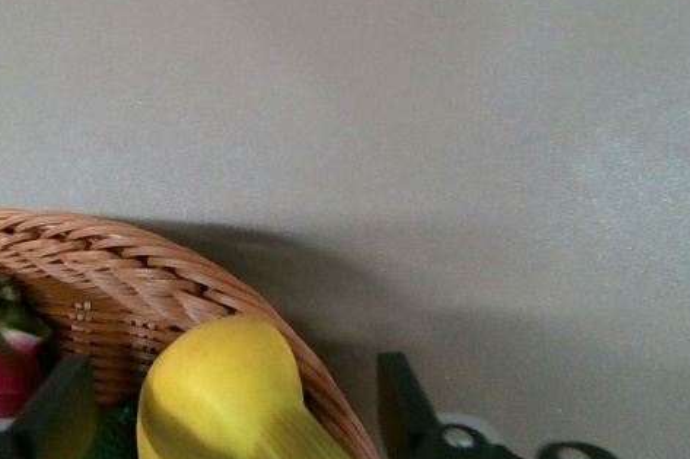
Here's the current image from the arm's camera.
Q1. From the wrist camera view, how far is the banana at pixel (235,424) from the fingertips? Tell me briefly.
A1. Approximately 0.046 metres.

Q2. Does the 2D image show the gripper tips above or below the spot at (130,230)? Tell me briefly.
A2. In the 2D image, the gripper tips are below the spot at (130,230).

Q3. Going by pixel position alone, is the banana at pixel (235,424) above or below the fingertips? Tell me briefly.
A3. In the photo, the banana at pixel (235,424) is below the fingertips.

